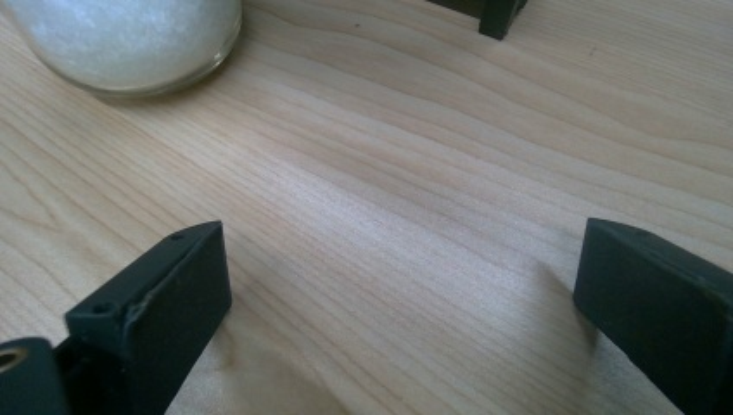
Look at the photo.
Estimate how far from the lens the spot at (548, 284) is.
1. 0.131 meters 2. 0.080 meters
2
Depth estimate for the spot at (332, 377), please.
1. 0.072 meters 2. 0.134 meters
1
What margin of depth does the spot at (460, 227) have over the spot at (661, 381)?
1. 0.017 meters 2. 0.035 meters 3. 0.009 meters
2
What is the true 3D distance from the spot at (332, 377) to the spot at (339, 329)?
0.009 meters.
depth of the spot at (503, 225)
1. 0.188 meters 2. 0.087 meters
2
